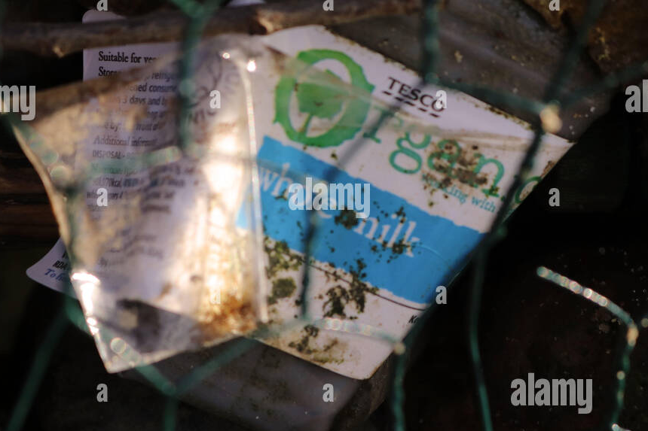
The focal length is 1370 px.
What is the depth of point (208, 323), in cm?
37.3
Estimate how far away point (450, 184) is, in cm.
40.6
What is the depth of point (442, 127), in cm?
40.2
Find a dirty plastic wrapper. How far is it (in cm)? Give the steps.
Location: (276, 198)
Endpoints: (29, 272), (565, 150)
Size in pixels = √((565 − 29)² + (272 − 150)²) = 550 px
Real size ≈ 16.0 cm
Distance = focal length × real size / size in pixels = 1370 × 16.0 / 550 = 39.9 cm
